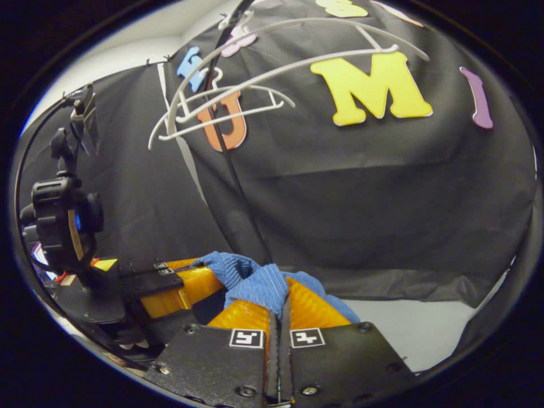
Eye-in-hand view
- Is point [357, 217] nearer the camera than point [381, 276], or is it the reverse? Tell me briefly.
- I'd say point [357, 217].
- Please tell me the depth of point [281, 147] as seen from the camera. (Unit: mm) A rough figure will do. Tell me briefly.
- Maybe 704 mm.
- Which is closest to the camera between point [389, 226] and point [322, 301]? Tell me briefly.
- Point [322, 301] is closer.
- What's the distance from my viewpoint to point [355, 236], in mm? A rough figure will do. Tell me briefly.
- Approximately 744 mm.
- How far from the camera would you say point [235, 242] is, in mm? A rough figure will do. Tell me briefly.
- It's 1128 mm away.
